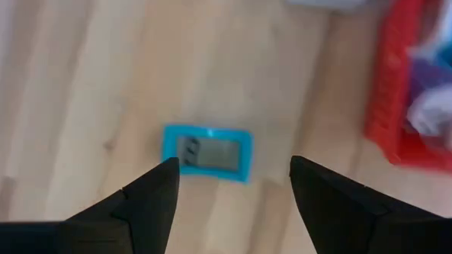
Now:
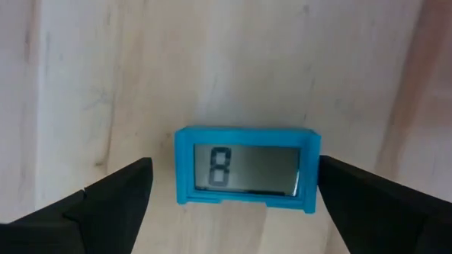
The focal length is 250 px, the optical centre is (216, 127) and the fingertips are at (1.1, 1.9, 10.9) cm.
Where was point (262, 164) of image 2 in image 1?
[217, 150]
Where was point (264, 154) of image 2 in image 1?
[219, 144]
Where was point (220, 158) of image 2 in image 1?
[192, 145]
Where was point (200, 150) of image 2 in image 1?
[179, 140]
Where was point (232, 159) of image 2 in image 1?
[199, 146]
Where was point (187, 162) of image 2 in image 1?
[171, 147]
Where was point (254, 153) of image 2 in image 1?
[212, 143]
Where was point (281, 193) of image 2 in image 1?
[227, 169]
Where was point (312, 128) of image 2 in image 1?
[248, 129]
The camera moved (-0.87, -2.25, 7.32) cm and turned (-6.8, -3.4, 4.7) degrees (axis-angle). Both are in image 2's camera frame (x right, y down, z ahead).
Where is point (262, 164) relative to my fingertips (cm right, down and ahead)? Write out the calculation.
Same point in image 1: (217, 150)
Lens distortion: small
Without the rotation = (217, 150) rotated by (6.8, 3.4, -4.7) degrees = (232, 120)
Disparity in y = 120 - 164 = -44 px
Pixels from centre = 120 - 127 = -7 px
Depth = (focal length · move down - pixels from centre · move ahead) / disparity = (250 · (-2.25) - (-7) · 7.32) / (-44) = (-562.5 - (-51.24)) / (-44) = -511.26 / (-44) = 11.6 cm
Right of the camera = (x - centre x) · depth / focal length = (262 - 216) · 11.6 / 250 = 2.1 cm
Down from the camera = (y - centre y) · depth / focal length = (164 - 127) · 11.6 / 250 = 1.7 cm
Offset = (right, down, depth) - fingertips = (2.1, 1.7, 11.6) - (1.1, 1.9, 10.9) = (1.0, -0.2, 0.7) cm
Would closing now pinch that exact spot? maybe
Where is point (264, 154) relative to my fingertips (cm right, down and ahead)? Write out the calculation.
Same point in image 1: (219, 144)
Lens distortion: small
Without the rotation = (219, 144) rotated by (6.8, 3.4, -4.7) degrees = (234, 113)
Disparity in y = 113 - 154 = -41 px
Pixels from centre = 113 - 127 = -14 px
Depth = (focal length · move down - pixels from centre · move ahead) / disparity = (250 · (-2.25) - (-14) · 7.32) / (-41) = (-562.5 - (-102.48)) / (-41) = -460.02 / (-41) = 11.2 cm
Right of the camera = (x - centre x) · depth / focal length = (264 - 216) · 11.2 / 250 = 2.2 cm
Down from the camera = (y - centre y) · depth / focal length = (154 - 127) · 11.2 / 250 = 1.2 cm
Offset = (right, down, depth) - fingertips = (2.2, 1.2, 11.2) - (1.1, 1.9, 10.9) = (1.1, -0.7, 0.3) cm
Would closing now pinch that exact spot? yes
